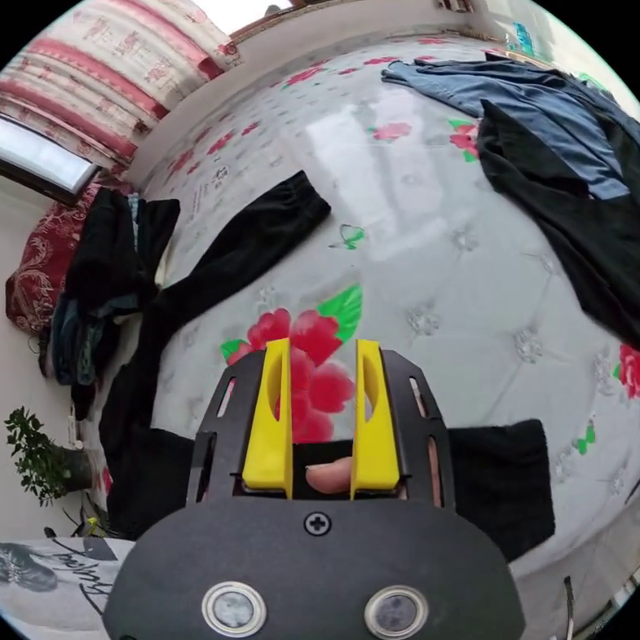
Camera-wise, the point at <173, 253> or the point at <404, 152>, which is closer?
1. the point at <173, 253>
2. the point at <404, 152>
2.

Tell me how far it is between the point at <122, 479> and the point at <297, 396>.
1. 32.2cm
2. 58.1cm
2.

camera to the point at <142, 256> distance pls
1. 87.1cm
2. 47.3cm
2.

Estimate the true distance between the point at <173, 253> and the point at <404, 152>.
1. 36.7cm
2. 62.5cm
2.

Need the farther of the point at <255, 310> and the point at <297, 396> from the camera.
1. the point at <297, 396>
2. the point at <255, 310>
2.

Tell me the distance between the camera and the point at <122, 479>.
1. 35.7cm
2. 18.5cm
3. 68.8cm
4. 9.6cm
1.

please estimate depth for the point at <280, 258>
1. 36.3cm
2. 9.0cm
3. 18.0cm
1.

